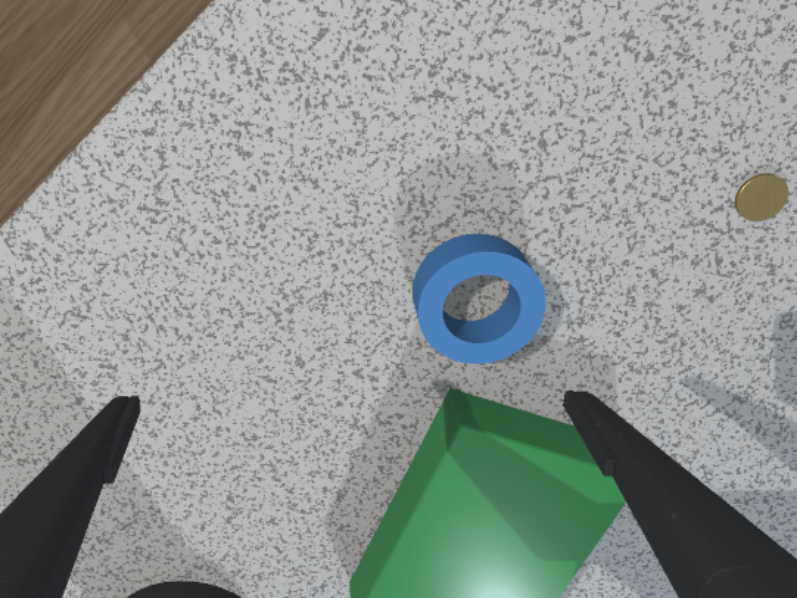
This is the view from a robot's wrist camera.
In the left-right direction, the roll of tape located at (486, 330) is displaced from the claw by 6.6 cm right.
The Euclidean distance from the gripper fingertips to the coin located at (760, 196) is 21.1 cm.
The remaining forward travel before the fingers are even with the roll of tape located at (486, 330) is 11.5 cm.
